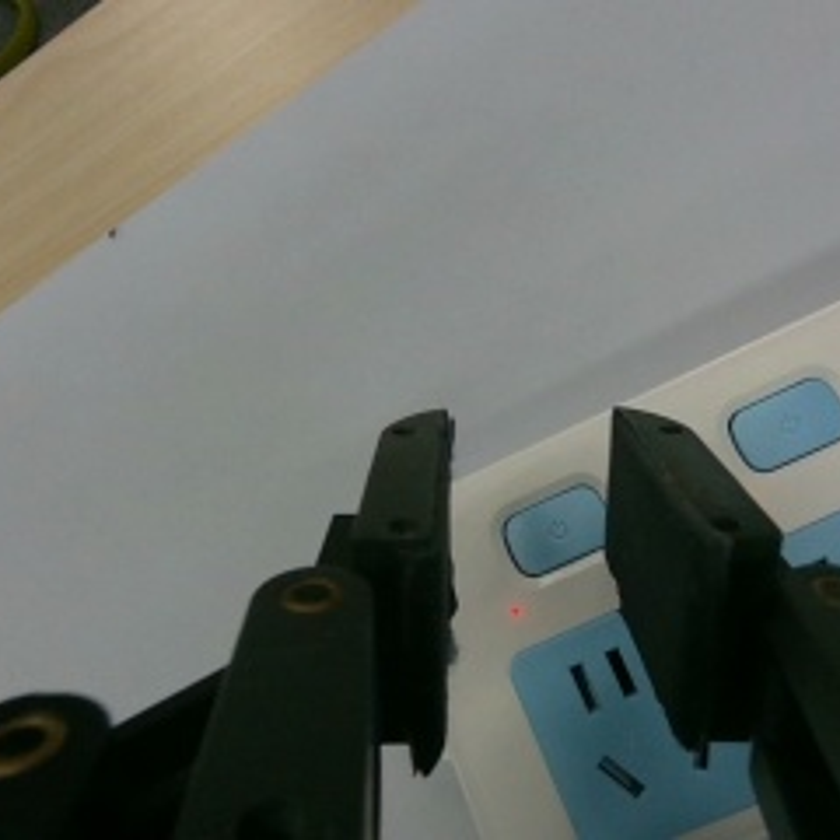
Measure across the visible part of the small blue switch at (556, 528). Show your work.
Actual size: about 1.2 cm
Edge pixels: (543, 499), (572, 563)
Size in pixels = sqrt((572 - 543)^2 + (563 - 499)^2) = 70 px
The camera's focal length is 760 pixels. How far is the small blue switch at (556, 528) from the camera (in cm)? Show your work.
Distance from the camera = focal length * actual size / size in pixels = 760 * 1.2 / 70 = 13.0 cm
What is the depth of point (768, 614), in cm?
7.3
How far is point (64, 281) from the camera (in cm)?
20.4
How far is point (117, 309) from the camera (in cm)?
19.8
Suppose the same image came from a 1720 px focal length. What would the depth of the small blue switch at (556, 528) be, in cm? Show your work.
Distance from the camera = focal length * actual size / size in pixels = 1720 * 1.2 / 70 = 29.5 cm
